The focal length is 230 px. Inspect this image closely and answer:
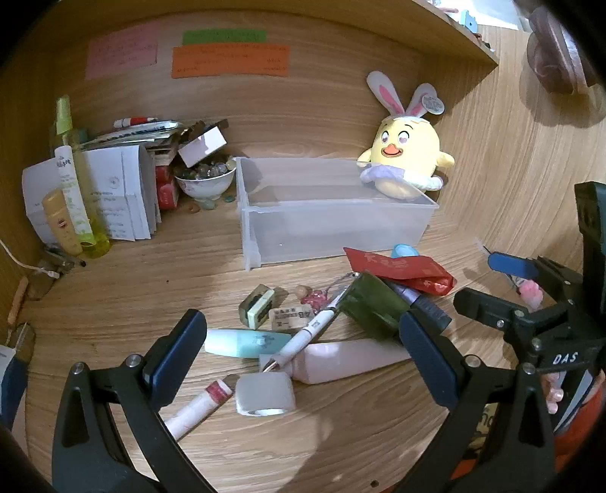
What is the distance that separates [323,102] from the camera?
40.0 centimetres

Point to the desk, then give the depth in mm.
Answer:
[132, 296], 197 mm

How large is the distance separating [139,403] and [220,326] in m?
0.154

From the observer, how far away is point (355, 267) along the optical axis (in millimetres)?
218

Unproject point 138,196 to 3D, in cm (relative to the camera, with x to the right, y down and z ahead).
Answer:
(-20.1, -6.0, 23.0)

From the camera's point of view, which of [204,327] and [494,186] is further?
[494,186]

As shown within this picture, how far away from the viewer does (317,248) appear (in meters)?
0.267

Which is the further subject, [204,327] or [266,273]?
[266,273]

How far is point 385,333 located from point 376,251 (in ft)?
0.486

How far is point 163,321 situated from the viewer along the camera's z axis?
7.27 inches

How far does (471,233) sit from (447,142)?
0.653 feet

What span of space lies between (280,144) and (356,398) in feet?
1.413

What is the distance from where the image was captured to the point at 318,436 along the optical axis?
4.90 inches

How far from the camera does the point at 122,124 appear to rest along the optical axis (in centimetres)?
26.8

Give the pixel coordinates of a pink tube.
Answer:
(352, 360)

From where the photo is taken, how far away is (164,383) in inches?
2.38

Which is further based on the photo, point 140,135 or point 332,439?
point 140,135

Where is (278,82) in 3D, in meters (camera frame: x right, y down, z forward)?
(-0.043, -0.297, 0.347)

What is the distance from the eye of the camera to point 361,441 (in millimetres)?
121
